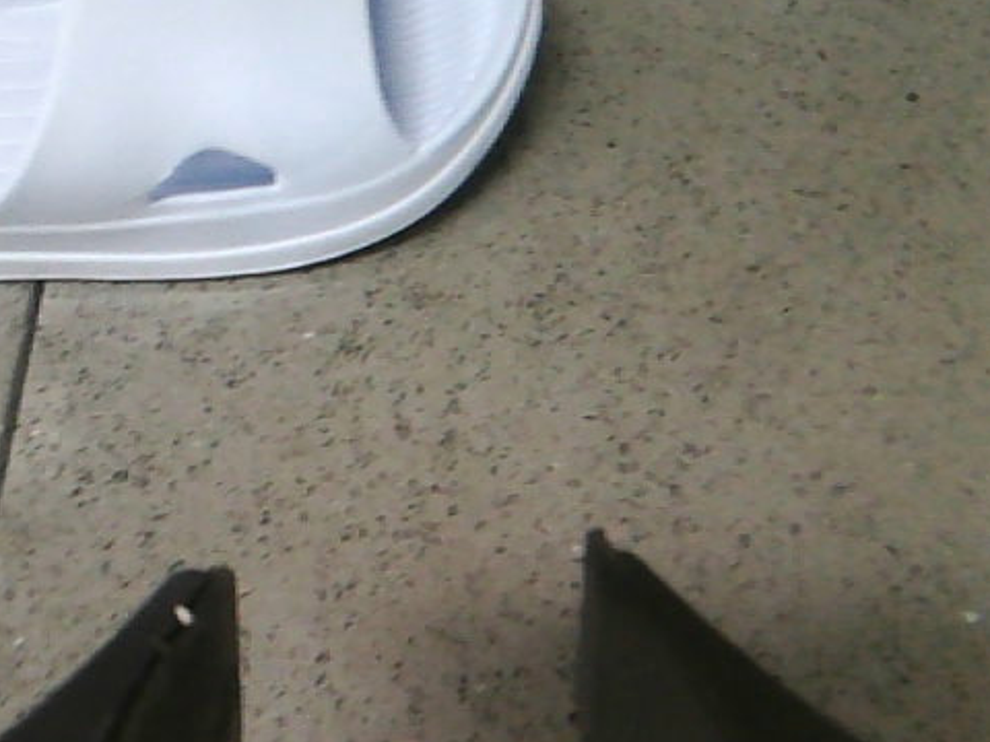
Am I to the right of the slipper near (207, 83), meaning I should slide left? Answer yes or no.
yes
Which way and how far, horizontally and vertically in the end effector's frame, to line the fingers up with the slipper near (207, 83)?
Move the gripper 4.6cm to the left and 4.7cm up.
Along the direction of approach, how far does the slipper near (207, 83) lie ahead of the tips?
Close to 15.1cm.
